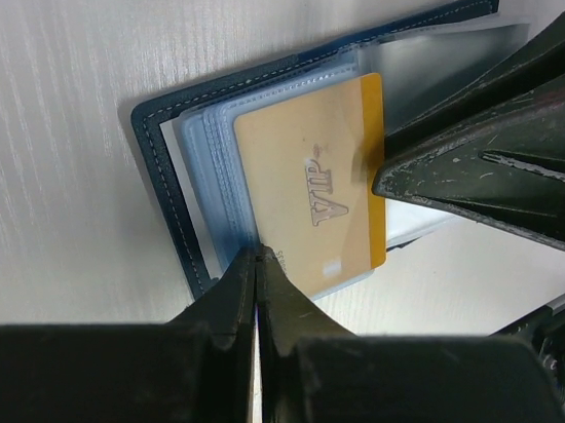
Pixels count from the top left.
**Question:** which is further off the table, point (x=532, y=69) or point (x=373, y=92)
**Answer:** point (x=532, y=69)

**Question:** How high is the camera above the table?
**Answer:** 123 mm

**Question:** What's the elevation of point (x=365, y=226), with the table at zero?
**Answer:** 17 mm

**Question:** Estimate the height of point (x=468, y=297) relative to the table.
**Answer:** 0 mm

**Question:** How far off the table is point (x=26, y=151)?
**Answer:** 0 mm

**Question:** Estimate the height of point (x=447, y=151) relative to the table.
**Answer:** 43 mm

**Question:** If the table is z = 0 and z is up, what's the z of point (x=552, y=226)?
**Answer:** 66 mm

